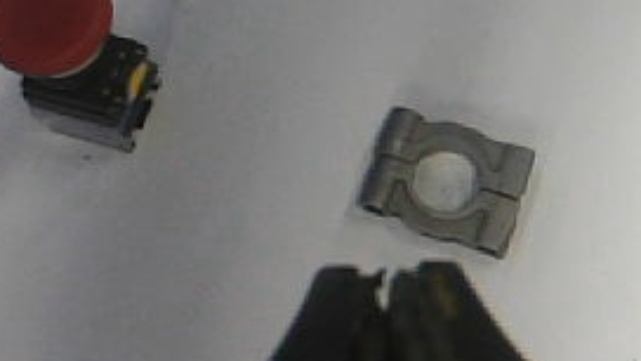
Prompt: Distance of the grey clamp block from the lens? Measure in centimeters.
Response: Maybe 38.8 cm.

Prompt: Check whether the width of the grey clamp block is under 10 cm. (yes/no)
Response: Yes

